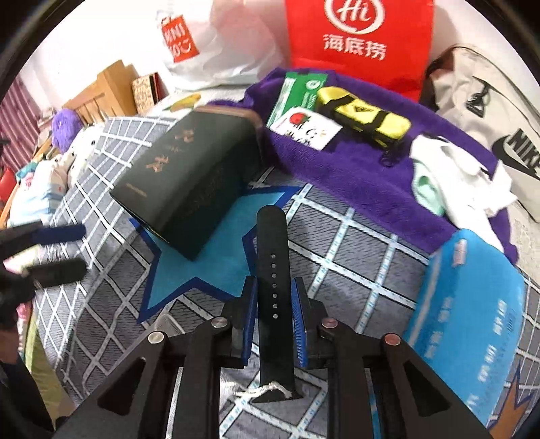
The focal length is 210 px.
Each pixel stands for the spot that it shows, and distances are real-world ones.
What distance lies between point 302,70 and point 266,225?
0.284 meters

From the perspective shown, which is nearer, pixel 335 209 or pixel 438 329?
pixel 438 329

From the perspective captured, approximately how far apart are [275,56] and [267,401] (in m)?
0.456

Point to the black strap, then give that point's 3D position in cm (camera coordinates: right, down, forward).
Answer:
(272, 257), at (-0.1, 1.7, 13.1)

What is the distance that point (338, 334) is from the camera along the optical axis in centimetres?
7.1

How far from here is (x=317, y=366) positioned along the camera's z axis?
67 mm

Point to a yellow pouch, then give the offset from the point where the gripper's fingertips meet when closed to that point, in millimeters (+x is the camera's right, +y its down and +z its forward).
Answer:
[365,117], offset (95, -156, 52)

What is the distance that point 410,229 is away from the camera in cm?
13.7

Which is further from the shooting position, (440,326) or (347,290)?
(347,290)

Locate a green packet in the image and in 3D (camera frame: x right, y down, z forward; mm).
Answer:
(300, 91), at (32, -170, 214)

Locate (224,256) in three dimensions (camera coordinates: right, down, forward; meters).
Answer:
(-0.038, 0.021, 0.157)

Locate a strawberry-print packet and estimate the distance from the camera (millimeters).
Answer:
(307,128), 192 millimeters

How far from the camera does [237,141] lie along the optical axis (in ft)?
0.470

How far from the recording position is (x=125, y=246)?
168 millimetres

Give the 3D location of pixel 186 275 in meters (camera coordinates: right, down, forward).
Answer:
(-0.069, 0.036, 0.152)

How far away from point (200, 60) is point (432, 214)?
0.386 metres

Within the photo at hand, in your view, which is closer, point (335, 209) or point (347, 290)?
point (347, 290)

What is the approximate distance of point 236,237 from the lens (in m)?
0.164

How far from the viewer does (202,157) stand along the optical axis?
12.9 centimetres

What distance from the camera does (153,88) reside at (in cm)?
52.6

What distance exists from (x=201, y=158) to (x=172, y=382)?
0.128m
